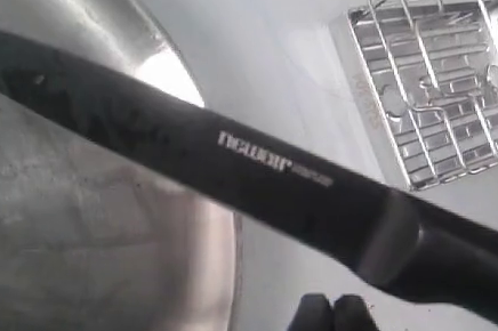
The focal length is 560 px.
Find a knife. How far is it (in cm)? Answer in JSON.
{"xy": [414, 250], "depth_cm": 11.9}
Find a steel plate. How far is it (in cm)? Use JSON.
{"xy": [99, 268], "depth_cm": 20.5}
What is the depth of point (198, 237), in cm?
22.4
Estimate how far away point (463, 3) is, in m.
0.363
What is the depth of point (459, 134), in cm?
34.3
